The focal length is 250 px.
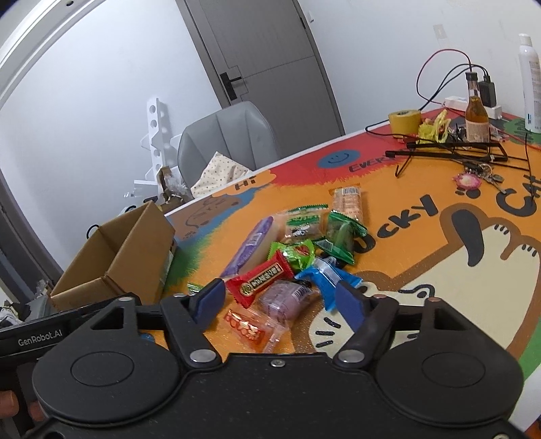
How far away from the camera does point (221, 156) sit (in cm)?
111.6

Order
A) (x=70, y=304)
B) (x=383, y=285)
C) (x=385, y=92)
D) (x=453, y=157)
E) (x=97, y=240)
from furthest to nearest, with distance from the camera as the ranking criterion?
(x=385, y=92) → (x=97, y=240) → (x=453, y=157) → (x=70, y=304) → (x=383, y=285)

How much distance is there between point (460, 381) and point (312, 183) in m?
0.440

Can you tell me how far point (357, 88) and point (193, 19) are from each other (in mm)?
1370

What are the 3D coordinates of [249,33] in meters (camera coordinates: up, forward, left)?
(1.468, 1.545, 0.217)

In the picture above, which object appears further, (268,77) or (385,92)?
(268,77)

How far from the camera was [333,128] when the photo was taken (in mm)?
2042

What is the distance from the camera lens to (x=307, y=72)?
1.771 m

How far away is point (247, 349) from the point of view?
222mm

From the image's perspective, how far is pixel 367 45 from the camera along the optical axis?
1.034 m

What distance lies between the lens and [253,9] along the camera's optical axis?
1.444 m

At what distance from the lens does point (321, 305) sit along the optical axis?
0.239 metres

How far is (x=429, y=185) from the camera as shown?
328mm

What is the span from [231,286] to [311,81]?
2.007m

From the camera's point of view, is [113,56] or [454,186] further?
[113,56]

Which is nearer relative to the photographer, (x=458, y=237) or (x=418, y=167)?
(x=458, y=237)

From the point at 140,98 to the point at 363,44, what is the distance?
1661 mm

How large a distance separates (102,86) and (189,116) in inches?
33.95

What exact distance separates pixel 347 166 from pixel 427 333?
446 mm

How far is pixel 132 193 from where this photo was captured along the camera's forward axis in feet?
5.626

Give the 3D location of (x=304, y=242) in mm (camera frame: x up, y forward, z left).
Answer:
(-23, 293, -31)

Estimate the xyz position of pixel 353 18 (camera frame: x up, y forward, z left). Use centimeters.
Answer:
(109.5, 97.7, -40.8)

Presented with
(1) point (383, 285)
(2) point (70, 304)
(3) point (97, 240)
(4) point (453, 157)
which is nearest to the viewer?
(1) point (383, 285)
